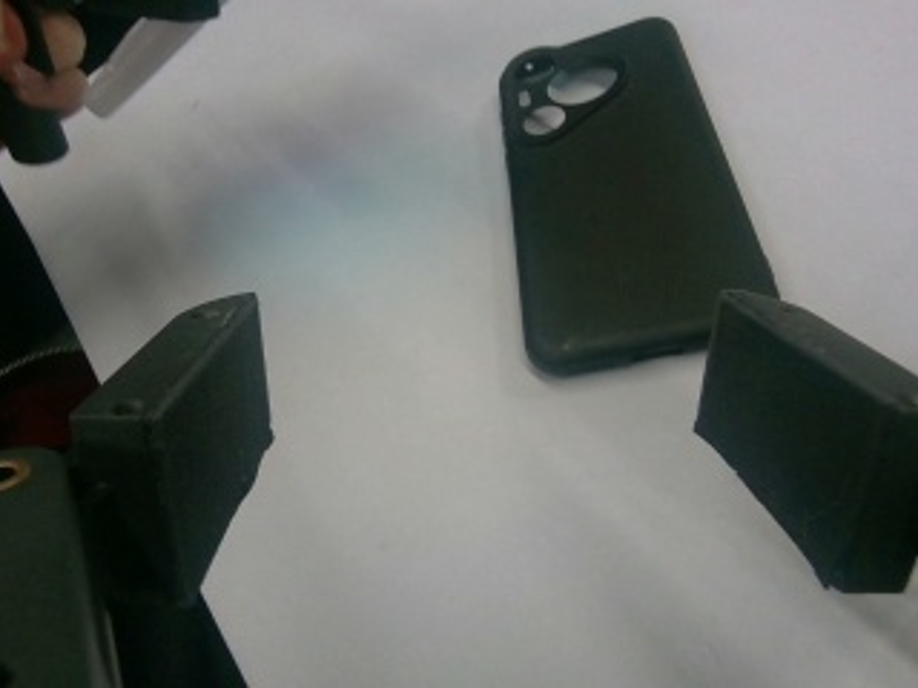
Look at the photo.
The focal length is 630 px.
> Guess how far the black phone case @ column 632, row 233 is from the lens. In centimetres, please. Return JSON.
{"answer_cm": 21.0}
> Is the black phone case @ column 632, row 233 more than 10 centimetres in width? Return JSON.
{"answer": false}
> The black phone case @ column 632, row 233 to the zipper @ column 10, row 368, how far? In centimetres, please. Return JSON.
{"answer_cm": 30.2}
